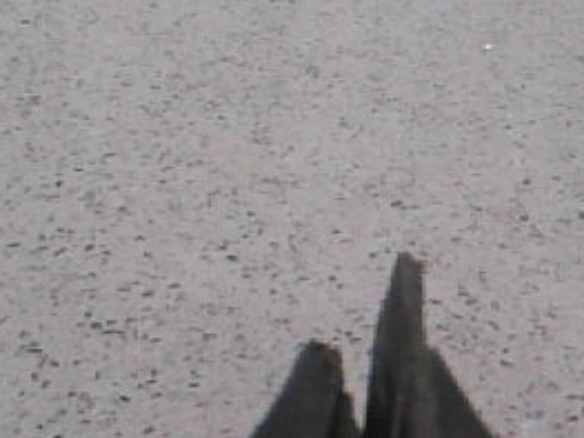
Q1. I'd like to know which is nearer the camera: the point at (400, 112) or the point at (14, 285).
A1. The point at (14, 285).

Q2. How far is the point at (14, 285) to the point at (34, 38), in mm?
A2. 134 millimetres.

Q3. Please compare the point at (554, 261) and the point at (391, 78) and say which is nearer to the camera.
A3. The point at (554, 261).

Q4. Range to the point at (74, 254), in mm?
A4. 255 millimetres.

